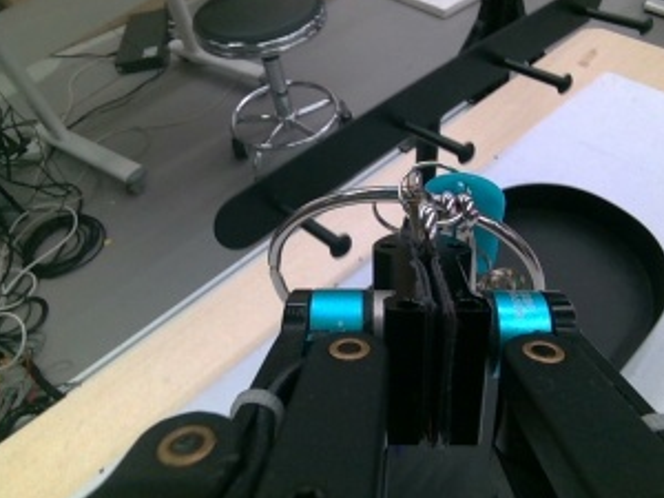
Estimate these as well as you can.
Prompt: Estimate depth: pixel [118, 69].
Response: Approximately 6.5 ft.

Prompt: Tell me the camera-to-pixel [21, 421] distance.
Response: Approximately 3.6 ft.

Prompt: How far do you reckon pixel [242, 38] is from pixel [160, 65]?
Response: Approximately 3.3 ft.

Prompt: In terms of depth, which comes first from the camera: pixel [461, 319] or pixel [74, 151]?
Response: Pixel [461, 319].

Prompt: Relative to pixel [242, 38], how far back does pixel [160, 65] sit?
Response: Approximately 2.8 ft.

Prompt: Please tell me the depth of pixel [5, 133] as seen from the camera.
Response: Approximately 5.6 ft.

